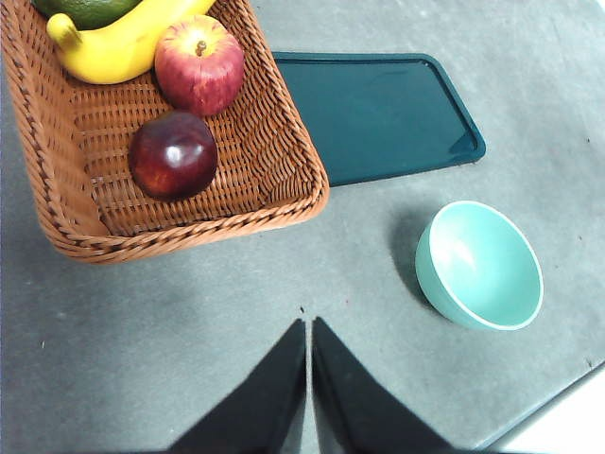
Toward which side of the image, left or right, must the bowl located at column 477, row 267 move to be horizontally centred?
Options: left | right
left
What displacement of the banana located at column 112, row 54, in camera-frame left/right, up/down and forward/back, would make it coincide with the apple located at column 198, row 63?
Options: 2.5 inches left, 0.2 inches down, 0.2 inches forward | 2.5 inches right, 0.2 inches down, 0.2 inches forward
2.5 inches right, 0.2 inches down, 0.2 inches forward
With the bowl located at column 477, row 267 as the goal, is the required motion of the green fruit located at column 97, row 16 to the left or to the right in the image?
Options: left | right
right
In the image, should the bowl located at column 477, row 267 move up or down to reach the apple?
Options: up | down
up
Moving the gripper 6 inches ahead, are its fingertips carried past the bowl located at column 477, row 267?
Options: No | Yes
No
